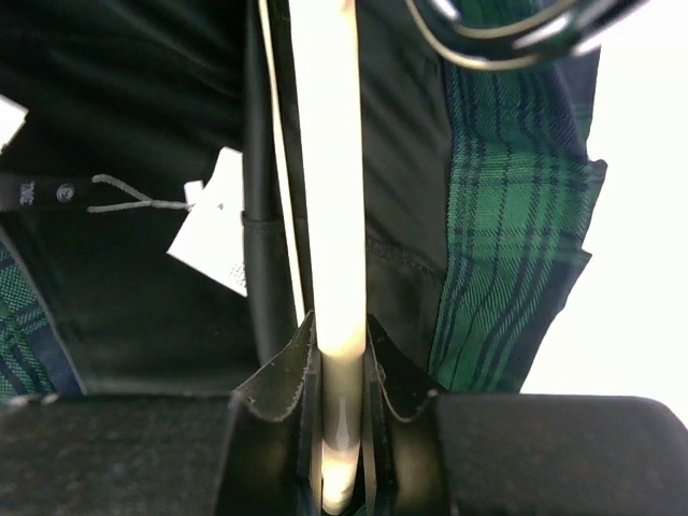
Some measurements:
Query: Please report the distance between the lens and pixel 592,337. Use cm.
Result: I'd say 35.9 cm.
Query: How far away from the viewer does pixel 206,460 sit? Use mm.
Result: It's 31 mm away.
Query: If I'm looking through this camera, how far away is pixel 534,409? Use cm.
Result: About 3.3 cm.
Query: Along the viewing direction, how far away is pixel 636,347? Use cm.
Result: It's 36.6 cm away.
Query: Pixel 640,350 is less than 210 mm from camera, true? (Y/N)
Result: N
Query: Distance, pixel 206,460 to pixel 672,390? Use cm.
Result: My estimate is 47.3 cm.
